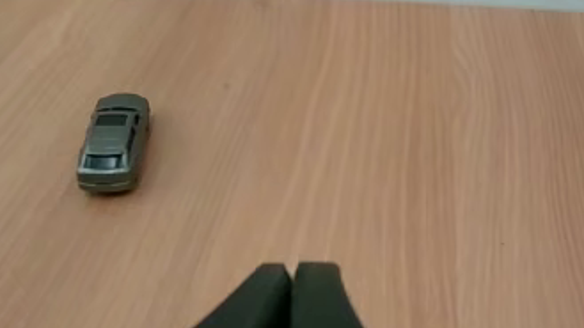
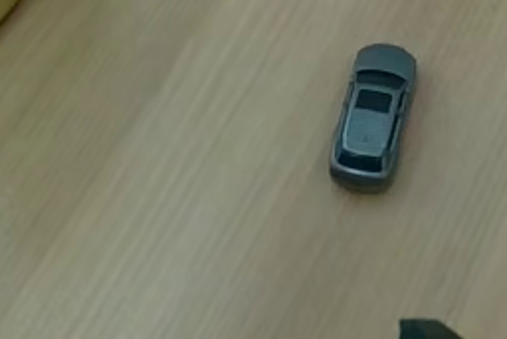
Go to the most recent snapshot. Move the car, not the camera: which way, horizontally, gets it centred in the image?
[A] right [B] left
[B] left
